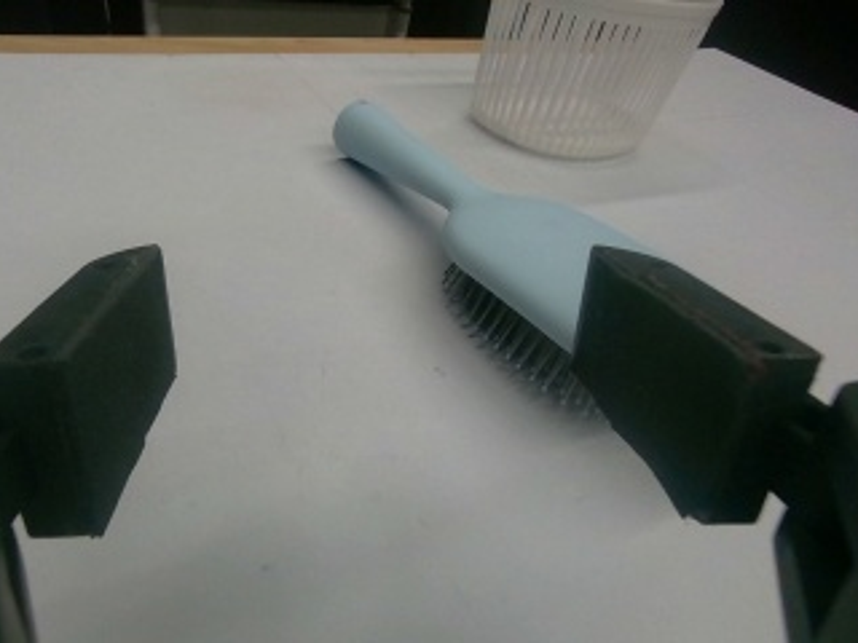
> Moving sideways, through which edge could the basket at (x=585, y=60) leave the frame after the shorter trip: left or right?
right
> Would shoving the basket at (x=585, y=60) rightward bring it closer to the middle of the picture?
no
